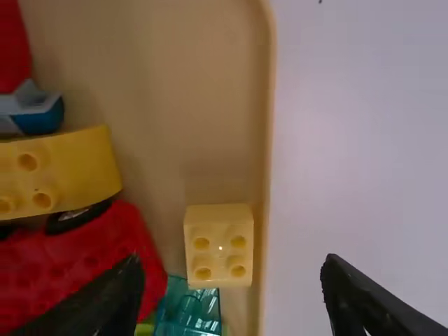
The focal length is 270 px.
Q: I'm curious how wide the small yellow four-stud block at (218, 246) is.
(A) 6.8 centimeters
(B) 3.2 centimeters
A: B
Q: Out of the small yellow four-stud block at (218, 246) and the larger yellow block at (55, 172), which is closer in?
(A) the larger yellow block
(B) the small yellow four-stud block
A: A
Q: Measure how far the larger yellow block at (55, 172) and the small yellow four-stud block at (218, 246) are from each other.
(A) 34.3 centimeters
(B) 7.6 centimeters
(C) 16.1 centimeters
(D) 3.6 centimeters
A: B
